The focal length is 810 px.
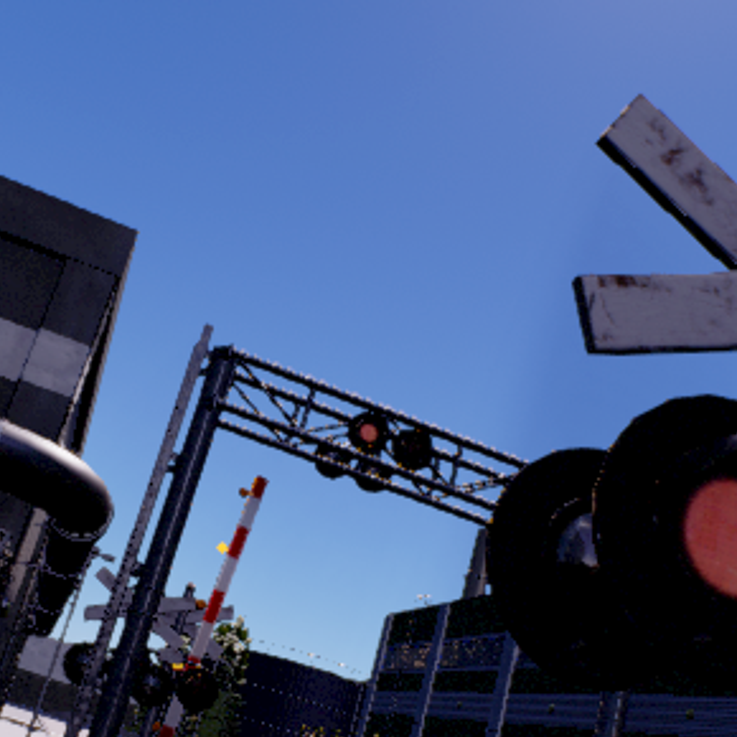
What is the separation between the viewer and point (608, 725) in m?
31.6

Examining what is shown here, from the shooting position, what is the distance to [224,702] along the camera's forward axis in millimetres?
68255

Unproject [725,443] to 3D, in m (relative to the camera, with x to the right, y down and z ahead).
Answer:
(0.81, 0.20, 2.13)

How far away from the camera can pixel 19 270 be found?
1415 centimetres

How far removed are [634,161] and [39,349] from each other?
12.3 metres

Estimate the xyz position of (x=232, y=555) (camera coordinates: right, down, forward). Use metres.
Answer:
(-2.45, 3.38, 14.23)

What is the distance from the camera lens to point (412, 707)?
4836 centimetres

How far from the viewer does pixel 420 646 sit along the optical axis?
5117cm

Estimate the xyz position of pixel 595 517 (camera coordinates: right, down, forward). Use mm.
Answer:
(540, 383, 2131)

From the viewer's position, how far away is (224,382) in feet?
44.2

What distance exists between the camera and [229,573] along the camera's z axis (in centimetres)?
1409

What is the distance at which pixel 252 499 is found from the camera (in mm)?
14784

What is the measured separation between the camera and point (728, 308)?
3.04 meters

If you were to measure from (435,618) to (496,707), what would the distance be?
35.1ft
